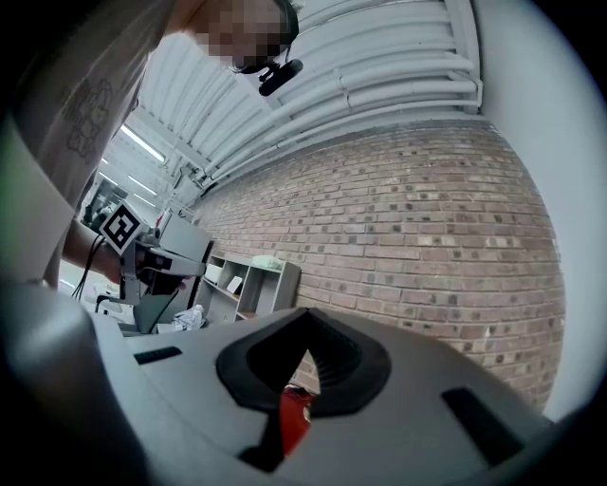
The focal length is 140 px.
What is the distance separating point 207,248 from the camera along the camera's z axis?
1.559 m

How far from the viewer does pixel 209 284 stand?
109.0cm

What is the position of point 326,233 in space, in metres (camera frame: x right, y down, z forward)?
(0.105, -0.038, 0.789)

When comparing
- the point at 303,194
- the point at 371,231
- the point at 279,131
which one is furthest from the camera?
the point at 279,131

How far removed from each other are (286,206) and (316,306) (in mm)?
744

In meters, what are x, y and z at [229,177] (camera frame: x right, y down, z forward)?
(-1.486, -1.183, 2.367)

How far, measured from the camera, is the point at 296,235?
89.8cm

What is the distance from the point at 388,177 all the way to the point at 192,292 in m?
2.034

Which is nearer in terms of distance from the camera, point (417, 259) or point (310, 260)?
point (417, 259)

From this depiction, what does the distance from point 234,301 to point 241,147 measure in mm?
2041

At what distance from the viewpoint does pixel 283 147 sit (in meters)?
1.414

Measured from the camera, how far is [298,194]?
1.067 meters

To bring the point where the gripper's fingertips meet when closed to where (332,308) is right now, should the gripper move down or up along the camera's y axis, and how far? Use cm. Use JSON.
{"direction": "down", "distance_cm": 26.0}

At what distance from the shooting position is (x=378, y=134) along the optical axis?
3.013 feet

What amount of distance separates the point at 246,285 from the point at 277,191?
2.809 feet

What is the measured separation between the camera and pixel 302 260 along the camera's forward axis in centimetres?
79.7

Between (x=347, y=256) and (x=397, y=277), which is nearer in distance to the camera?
(x=397, y=277)

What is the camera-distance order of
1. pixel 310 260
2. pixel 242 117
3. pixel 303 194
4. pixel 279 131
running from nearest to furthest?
pixel 310 260, pixel 303 194, pixel 279 131, pixel 242 117

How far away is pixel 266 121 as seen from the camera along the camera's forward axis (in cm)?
112.2

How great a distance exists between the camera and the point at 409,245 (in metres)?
0.544

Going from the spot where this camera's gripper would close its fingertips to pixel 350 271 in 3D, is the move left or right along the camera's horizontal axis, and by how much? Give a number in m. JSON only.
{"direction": "right", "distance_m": 0.203}

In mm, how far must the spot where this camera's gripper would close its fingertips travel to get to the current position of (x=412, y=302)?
571

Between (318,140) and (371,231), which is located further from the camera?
(318,140)

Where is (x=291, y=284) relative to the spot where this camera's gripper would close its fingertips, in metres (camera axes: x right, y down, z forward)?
(-0.076, 0.174, 0.601)

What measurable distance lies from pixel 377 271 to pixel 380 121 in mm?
1253

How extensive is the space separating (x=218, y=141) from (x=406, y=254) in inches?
113.14

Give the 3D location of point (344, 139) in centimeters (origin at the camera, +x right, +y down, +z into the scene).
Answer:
(32.7, -89.7, 109.8)
